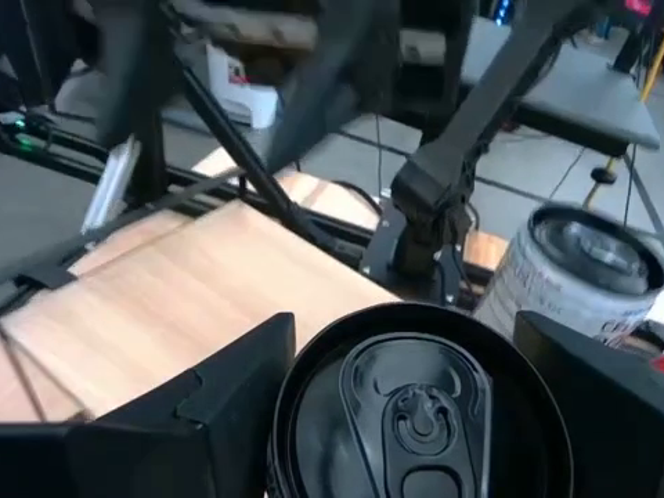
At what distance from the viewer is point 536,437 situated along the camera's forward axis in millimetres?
76

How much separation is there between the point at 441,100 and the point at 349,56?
5.3cm

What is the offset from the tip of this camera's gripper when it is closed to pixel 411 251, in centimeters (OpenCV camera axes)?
(7.6, -1.7, 41.8)

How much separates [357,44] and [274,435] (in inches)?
5.87

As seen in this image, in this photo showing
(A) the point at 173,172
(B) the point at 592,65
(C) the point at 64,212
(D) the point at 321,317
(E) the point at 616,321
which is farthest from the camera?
(C) the point at 64,212

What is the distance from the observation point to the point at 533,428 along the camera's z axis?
7.7 centimetres

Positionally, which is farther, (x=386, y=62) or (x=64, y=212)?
(x=64, y=212)

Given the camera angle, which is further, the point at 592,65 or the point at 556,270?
the point at 592,65

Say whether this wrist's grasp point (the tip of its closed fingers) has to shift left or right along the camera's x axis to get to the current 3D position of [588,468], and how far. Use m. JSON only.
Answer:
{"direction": "right", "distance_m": 0.025}

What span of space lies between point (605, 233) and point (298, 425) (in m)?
0.15

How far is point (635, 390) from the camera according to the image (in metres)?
0.06

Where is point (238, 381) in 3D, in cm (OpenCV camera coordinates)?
(-1.4, 2.1, 7.2)

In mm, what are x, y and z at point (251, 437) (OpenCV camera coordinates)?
(-13, 32, 76)

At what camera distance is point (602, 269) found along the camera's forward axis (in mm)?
152

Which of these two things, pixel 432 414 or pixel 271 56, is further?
pixel 271 56

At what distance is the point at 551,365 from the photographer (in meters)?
0.08

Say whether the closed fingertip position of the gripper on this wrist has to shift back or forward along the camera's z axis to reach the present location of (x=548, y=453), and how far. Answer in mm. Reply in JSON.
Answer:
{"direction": "back", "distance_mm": 33}

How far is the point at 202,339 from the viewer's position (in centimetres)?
29.9

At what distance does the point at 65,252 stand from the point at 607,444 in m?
0.58

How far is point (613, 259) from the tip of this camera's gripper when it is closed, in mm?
97

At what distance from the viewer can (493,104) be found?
1.470 ft

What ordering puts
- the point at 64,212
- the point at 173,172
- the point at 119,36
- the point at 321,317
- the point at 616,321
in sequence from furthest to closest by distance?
the point at 64,212 → the point at 173,172 → the point at 321,317 → the point at 119,36 → the point at 616,321

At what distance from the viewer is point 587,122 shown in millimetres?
750

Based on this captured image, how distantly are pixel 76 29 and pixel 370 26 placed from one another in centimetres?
14.1

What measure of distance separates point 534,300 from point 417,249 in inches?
14.31

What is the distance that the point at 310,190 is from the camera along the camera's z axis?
27.82 inches

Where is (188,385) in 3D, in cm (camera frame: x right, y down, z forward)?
(-2.2, 2.1, 7.0)
